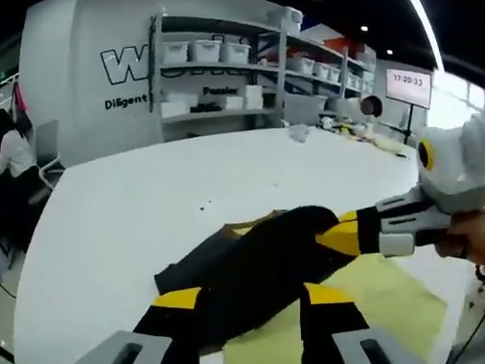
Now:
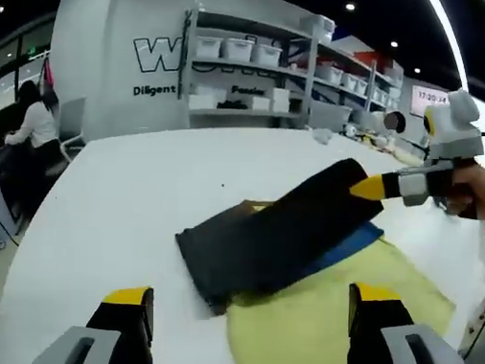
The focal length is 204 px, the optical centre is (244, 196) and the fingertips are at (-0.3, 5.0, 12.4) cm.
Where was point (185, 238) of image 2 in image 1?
[170, 276]
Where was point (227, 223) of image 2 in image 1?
[211, 254]
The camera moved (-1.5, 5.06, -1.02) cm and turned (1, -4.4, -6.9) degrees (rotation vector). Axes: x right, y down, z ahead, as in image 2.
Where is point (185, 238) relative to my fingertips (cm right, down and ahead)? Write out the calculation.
In image 1: (170, 276)
Lens distortion: too large to triangulate
Depth by eye ≈ 30.0 cm
Right of the camera ≈ -9.1 cm
Down from the camera ≈ 6.5 cm
Offset = (right, down, depth) − fingertips = (-9.1, 6.5, 30.0) − (-0.3, 5.0, 12.4) = (-8.8, 1.5, 17.6) cm
Between the fingers? no
